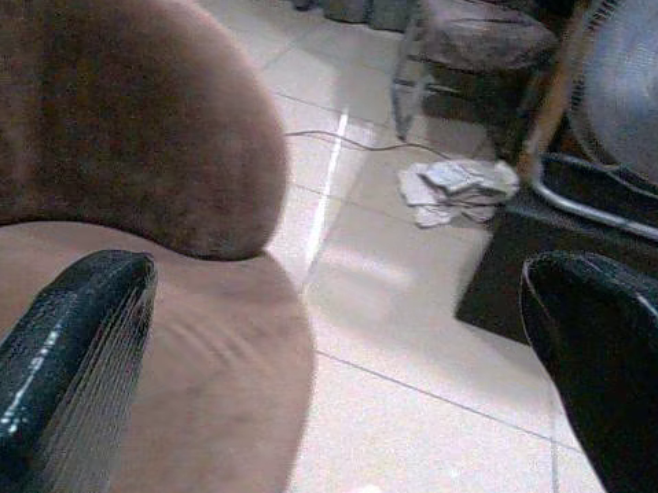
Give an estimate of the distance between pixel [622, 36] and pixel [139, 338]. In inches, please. 42.4
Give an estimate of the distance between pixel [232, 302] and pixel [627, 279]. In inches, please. 23.3
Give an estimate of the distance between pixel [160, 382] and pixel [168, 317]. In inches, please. 3.5
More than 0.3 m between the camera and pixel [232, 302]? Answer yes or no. Yes.
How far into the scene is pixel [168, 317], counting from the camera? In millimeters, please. 599
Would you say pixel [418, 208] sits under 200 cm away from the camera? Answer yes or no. Yes.
